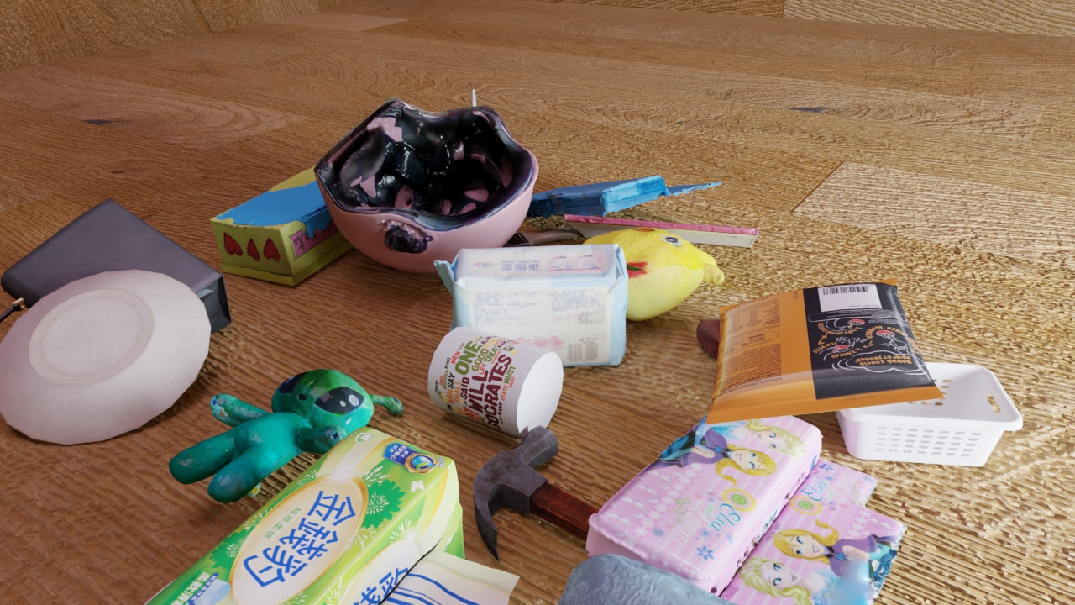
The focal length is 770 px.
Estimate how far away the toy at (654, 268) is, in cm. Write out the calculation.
Edges: (626, 317), (721, 269)
Actual size ≈ 11.4 cm
Size in the image = √((721 - 626)² + (317 - 269)²) = 106 px
Distance from the camera = focal length · actual size / size in the image = 770 · 11.4 / 106 = 82.8 cm
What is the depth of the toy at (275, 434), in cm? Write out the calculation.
Edges: (173, 477), (352, 378)
Actual size ≈ 16.3 cm
Size in the image = √((352 - 173)² + (477 - 378)²) = 205 px
Distance from the camera = focal length · actual size / size in the image = 770 · 16.3 / 205 = 61.2 cm
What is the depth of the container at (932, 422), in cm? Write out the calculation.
Edges: (836, 411), (1023, 423)
Actual size ≈ 15.0 cm
Size in the image = √((1023 - 836)² + (423 - 411)²) = 187 px
Distance from the camera = focal length · actual size / size in the image = 770 · 15.0 / 187 = 61.8 cm
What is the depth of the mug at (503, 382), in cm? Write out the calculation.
Edges: (430, 363), (559, 401)
Actual size ≈ 11.6 cm
Size in the image = √((559 - 430)² + (401 - 363)²) = 134 px
Distance from the camera = focal length · actual size / size in the image = 770 · 11.6 / 134 = 66.7 cm
